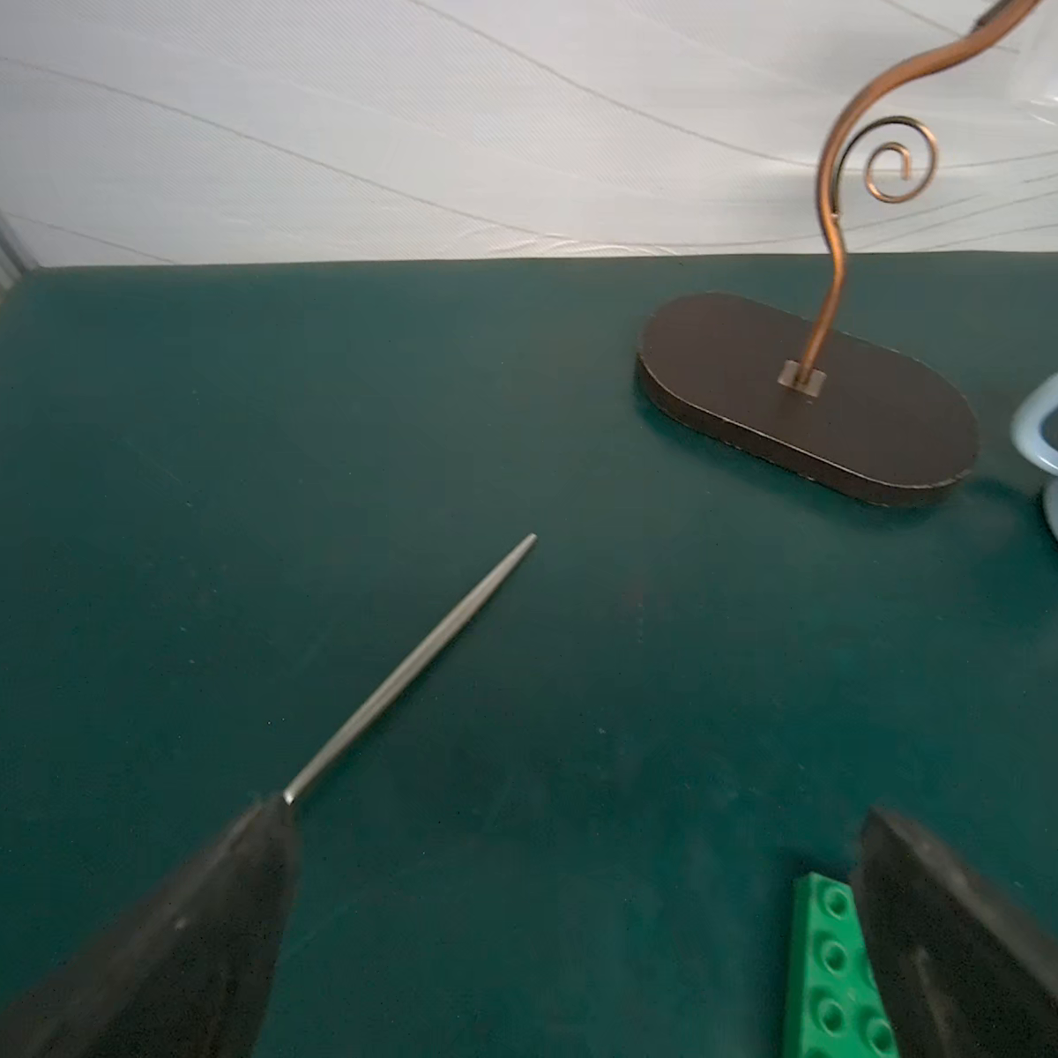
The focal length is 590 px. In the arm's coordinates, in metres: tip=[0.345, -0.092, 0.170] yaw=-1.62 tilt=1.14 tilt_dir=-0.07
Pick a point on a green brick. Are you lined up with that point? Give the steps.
Green brick: pixel (836, 1016)
Where the gripper would land if it went straight down: (558, 947)
Gap right in the picture ≈ 0.096 m
Gap up in the picture ≈ -0.018 m
Picture right, in the arm's axes = (cos(yaw), sin(yaw)) = (cos(-1.62), sin(-1.62)) = (-0.049, -0.999)
Picture up, in the arm's axes = (-sin(yaw), cos(yaw)) = (0.999, -0.049)
Move = gap right × picture right + gap up × picture up = 0.096 × (-0.049, -0.999) + (-0.018) × (0.999, -0.049) = (-0.023, -0.095) m
Goal = tip + move = (0.345, -0.092) + (-0.023, -0.095) = (0.322, -0.187) m
Distance to move = √((-0.023)² + (-0.095)²) = 0.098 m
Lined up (within 0.02 m)? 0.098 ≥ 0.02, so no
